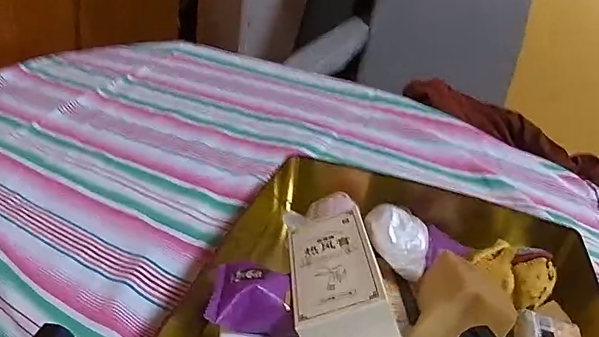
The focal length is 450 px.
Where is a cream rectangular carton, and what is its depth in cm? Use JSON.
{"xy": [341, 295], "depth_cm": 23.5}
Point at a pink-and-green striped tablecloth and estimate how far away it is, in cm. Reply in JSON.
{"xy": [91, 137], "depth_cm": 48.3}
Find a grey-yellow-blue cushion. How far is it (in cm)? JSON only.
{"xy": [584, 34], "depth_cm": 82.2}
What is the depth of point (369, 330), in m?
0.227
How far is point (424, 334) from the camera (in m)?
0.253
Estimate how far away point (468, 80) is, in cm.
99.0
